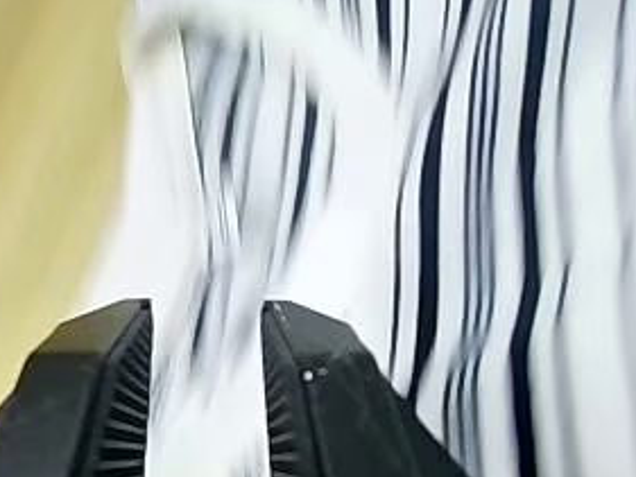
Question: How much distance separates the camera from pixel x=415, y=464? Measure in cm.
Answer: I'd estimate 6.2 centimeters.

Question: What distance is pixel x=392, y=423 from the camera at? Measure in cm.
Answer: Somewhere near 6.6 centimeters.

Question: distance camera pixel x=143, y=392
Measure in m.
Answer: The camera is 0.081 meters from pixel x=143, y=392.

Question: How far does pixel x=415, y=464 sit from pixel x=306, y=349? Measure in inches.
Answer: About 0.7 inches.

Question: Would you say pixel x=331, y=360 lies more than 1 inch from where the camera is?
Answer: yes

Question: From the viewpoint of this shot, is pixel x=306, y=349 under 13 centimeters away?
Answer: yes

